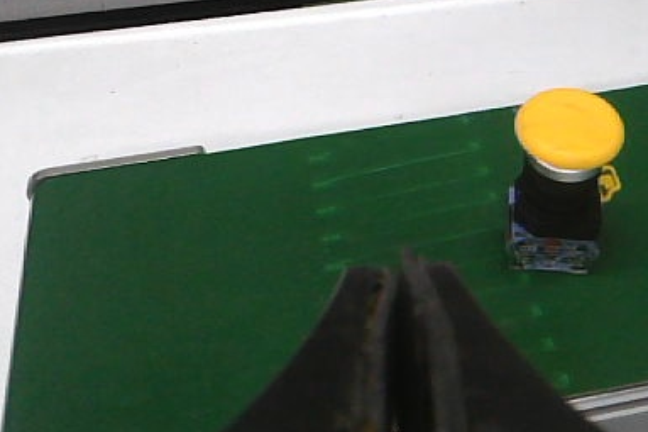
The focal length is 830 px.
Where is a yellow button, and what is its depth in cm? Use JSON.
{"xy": [569, 127], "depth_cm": 29.5}
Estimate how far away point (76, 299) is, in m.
0.336
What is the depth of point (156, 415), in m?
0.301
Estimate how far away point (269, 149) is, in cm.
38.8
